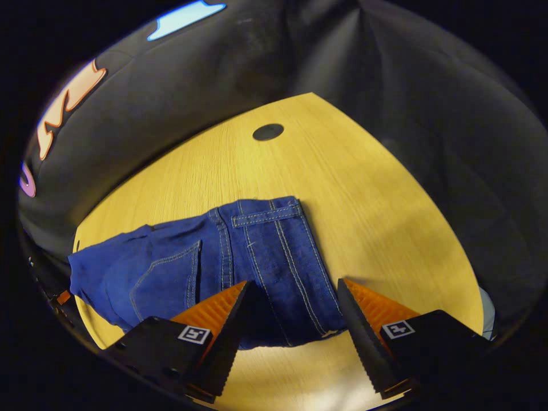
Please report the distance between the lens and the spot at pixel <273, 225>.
0.156 meters
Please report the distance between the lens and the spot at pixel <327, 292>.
0.118 meters
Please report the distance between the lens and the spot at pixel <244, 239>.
0.155 meters
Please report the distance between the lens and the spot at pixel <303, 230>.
0.149 meters
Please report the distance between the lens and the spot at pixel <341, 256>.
0.130 meters
